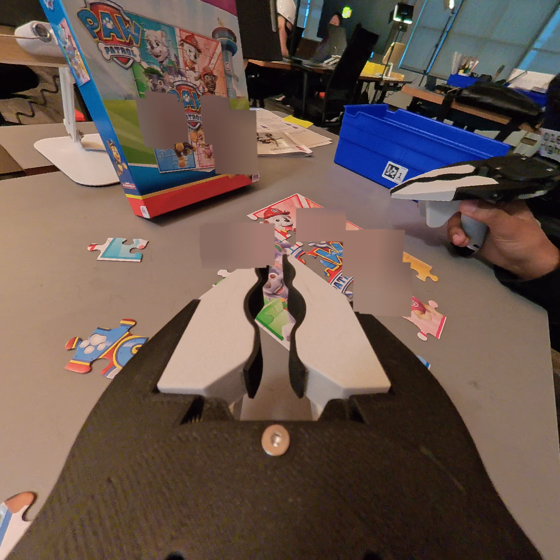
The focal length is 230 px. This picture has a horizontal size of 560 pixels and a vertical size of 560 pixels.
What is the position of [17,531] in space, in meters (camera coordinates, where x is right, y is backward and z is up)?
(-0.121, -0.108, -0.116)

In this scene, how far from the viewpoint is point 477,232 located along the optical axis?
0.31m

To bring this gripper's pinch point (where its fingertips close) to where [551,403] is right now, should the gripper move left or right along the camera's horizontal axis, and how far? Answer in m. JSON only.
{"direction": "right", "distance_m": 0.236}

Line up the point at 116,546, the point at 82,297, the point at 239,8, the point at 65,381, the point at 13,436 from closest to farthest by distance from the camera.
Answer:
the point at 116,546 < the point at 13,436 < the point at 65,381 < the point at 82,297 < the point at 239,8

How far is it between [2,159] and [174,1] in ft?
0.97

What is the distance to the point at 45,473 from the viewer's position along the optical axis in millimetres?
122

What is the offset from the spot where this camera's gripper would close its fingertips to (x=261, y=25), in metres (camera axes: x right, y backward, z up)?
(-0.028, -0.201, 0.369)

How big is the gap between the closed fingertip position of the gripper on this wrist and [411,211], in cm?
37.6

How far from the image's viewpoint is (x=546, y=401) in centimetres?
20.5

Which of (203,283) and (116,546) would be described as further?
(203,283)

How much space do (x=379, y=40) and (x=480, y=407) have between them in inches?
261.89

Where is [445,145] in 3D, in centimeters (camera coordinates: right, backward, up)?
(26.5, -37.7, 21.6)

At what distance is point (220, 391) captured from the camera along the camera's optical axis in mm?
65

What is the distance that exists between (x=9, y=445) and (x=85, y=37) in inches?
11.22

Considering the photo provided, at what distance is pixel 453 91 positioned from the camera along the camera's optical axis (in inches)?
48.50

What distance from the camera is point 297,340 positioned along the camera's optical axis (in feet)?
0.26

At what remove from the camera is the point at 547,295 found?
284mm

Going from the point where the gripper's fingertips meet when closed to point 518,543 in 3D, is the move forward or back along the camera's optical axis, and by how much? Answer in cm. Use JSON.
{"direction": "back", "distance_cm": 11.2}

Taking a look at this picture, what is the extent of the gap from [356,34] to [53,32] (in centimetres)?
229.9

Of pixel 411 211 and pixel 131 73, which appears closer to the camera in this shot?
pixel 131 73

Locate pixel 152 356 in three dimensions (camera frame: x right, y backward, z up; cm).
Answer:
(-4.0, -7.3, -2.4)

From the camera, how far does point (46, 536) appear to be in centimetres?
4.1

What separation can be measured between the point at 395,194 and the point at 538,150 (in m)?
0.20

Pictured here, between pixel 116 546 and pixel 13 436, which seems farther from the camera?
pixel 13 436

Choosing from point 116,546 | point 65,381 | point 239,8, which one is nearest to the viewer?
point 116,546

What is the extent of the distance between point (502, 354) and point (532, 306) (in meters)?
0.12

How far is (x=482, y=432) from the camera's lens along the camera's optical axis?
17.7 centimetres
